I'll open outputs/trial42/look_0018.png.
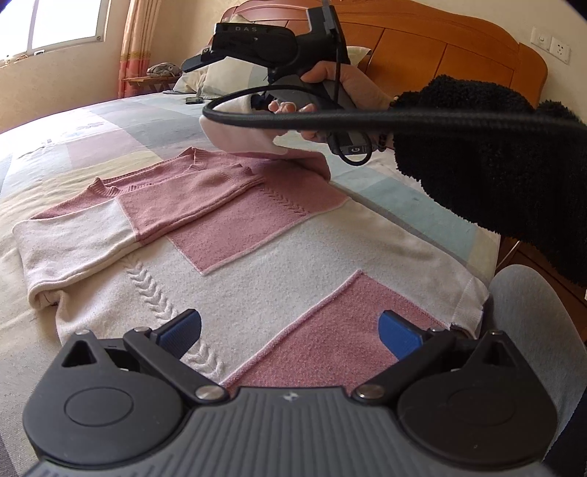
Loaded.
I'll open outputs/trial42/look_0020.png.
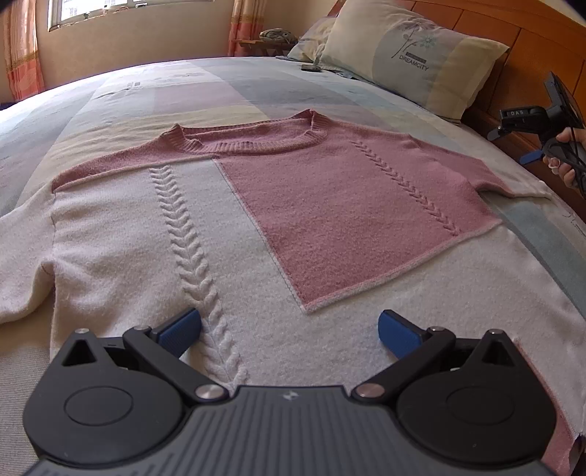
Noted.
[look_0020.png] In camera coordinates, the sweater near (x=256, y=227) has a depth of 0.198 m.
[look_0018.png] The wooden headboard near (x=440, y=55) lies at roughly 0.641 m from the camera.
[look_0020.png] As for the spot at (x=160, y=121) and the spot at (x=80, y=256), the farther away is the spot at (x=160, y=121).
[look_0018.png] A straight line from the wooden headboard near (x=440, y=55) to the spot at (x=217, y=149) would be 0.795 m long.
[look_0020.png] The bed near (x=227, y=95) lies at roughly 0.455 m from the camera.
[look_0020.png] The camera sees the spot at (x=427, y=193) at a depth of 0.270 m.
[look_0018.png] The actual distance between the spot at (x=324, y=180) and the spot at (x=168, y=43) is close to 2.298 m.
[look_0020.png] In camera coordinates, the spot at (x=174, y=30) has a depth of 1.480 m.
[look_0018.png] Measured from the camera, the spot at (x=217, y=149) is 0.514 m away.
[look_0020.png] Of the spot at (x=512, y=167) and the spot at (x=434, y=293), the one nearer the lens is the spot at (x=434, y=293).
